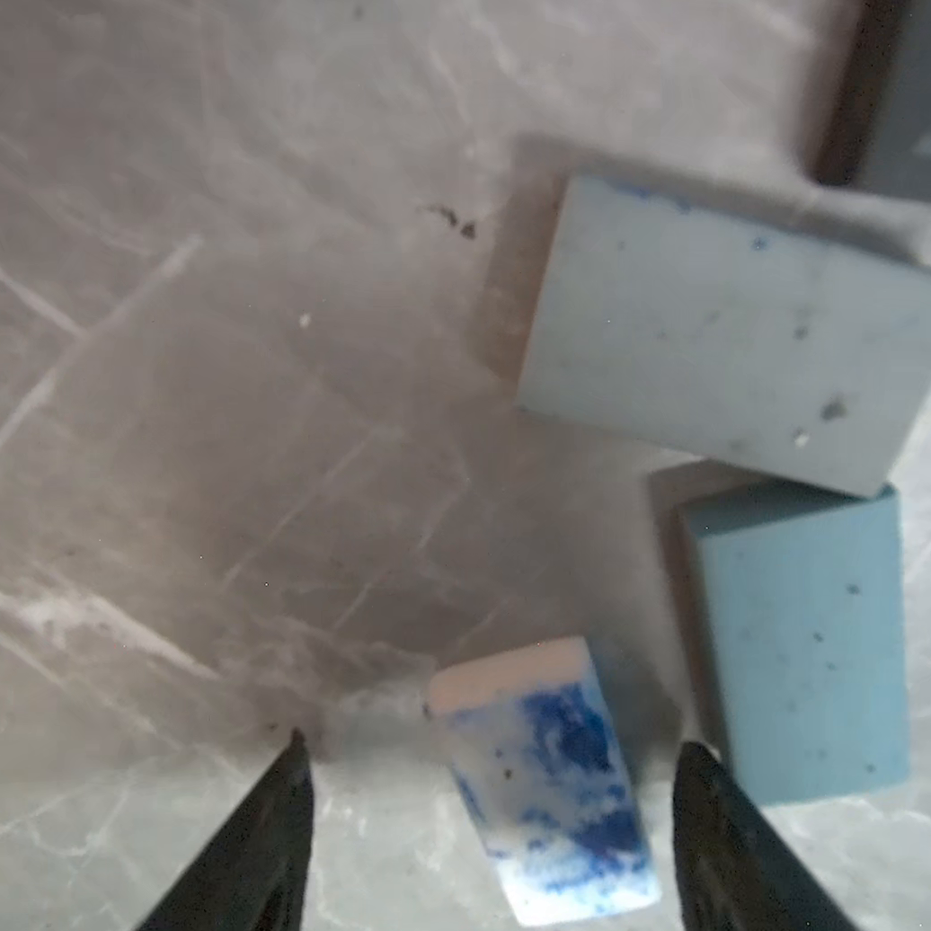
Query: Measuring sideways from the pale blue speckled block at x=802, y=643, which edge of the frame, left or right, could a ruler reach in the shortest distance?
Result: right
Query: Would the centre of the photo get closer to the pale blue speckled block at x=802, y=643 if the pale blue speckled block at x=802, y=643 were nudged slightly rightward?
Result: no
